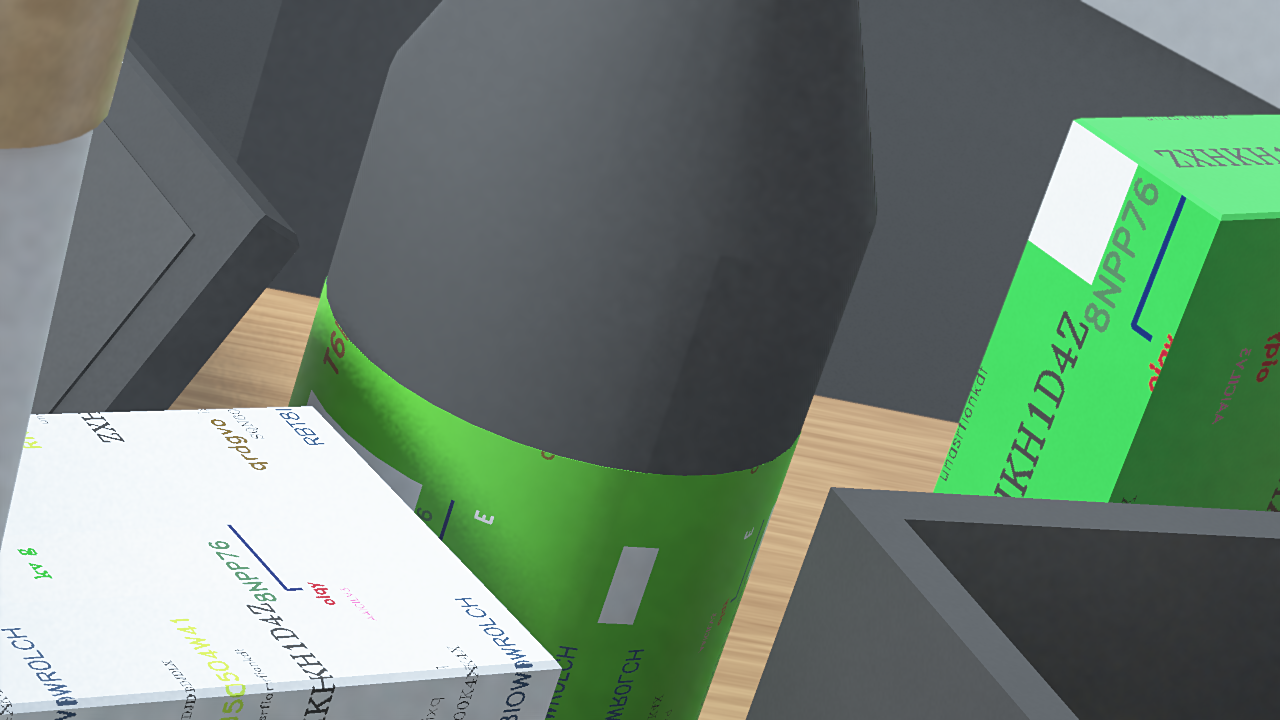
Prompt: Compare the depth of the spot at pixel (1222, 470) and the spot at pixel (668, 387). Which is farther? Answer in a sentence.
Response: The spot at pixel (1222, 470), it's more distant.

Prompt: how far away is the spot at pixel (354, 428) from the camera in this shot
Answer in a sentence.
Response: It's 22.6 inches away.

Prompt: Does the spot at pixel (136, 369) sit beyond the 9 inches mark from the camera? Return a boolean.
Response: True

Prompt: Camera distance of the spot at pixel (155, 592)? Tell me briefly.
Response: Looks like 18.3 inches.

